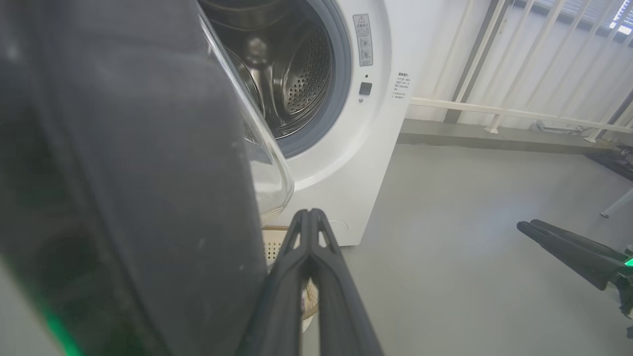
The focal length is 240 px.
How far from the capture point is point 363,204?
604mm

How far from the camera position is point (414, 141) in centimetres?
145.7

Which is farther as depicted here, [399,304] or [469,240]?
[469,240]

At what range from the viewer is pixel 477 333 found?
54.4 cm

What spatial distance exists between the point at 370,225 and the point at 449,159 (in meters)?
0.788

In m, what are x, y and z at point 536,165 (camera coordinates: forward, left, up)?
(1.398, -1.308, 0.039)

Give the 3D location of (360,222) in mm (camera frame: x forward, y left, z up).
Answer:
(641, -120, -132)

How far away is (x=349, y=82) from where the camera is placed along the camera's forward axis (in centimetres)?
44.1

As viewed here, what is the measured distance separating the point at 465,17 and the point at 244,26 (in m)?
1.201

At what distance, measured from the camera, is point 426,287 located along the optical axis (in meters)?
0.631

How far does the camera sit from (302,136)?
49.1 centimetres

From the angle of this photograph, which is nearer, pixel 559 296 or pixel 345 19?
pixel 345 19

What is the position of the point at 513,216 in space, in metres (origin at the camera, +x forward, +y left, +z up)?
(0.943, -0.783, -0.173)

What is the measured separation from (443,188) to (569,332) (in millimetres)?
597

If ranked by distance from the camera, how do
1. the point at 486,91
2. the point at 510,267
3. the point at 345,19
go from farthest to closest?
the point at 486,91 → the point at 510,267 → the point at 345,19

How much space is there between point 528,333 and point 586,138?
6.539 feet

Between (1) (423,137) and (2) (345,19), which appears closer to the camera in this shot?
(2) (345,19)

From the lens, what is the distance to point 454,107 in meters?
1.494

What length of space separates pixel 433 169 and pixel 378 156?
0.800 m

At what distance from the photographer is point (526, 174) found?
50.72 inches

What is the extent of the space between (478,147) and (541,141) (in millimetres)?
462

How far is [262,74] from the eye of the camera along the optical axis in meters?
0.633

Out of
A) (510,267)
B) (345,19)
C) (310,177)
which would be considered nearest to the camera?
(345,19)
